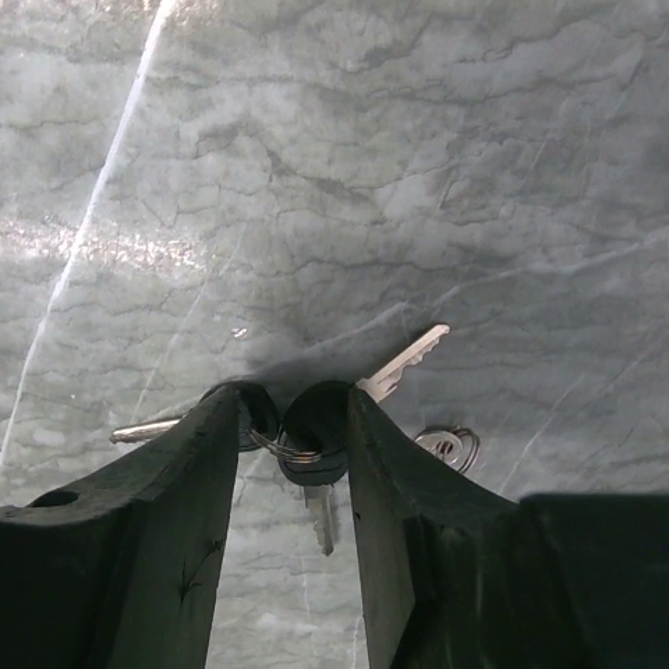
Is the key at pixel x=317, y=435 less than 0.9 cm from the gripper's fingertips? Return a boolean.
False

